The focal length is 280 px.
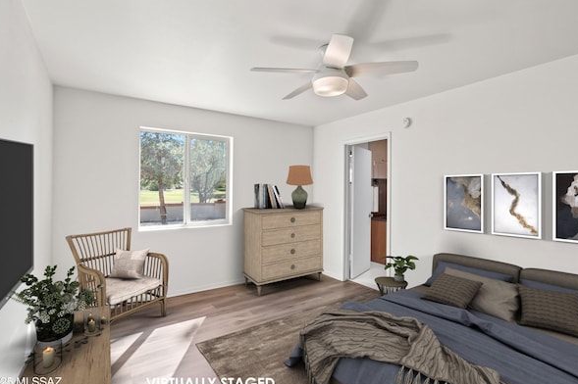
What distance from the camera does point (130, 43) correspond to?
2.16 m

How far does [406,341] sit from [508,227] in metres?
1.70

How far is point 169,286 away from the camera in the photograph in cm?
370

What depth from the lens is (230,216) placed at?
4.22 meters

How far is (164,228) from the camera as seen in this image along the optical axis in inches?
145

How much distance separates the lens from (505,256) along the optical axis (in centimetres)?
271

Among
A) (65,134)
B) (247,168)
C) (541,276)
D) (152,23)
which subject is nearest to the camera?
(152,23)

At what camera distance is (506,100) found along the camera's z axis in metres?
2.69

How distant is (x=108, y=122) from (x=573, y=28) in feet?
14.2

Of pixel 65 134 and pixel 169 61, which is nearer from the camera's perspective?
pixel 169 61

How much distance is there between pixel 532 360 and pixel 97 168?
4175 mm

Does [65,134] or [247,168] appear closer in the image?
[65,134]

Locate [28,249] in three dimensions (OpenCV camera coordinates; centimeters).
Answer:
(-130, 29, 141)

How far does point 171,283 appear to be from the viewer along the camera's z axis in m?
3.71

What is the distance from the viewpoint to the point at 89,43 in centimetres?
217

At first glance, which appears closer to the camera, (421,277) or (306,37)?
(306,37)

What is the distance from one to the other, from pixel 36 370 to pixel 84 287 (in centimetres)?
135

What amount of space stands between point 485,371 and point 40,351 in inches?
92.9

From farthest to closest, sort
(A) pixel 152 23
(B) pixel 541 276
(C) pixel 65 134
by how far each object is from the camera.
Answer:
(C) pixel 65 134
(B) pixel 541 276
(A) pixel 152 23

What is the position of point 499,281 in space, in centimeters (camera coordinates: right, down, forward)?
(181, 77, 239)

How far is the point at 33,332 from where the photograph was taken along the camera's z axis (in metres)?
1.68

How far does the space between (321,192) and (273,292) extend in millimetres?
1851

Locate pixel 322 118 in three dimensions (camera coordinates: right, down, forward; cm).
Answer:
(52, -115, 437)
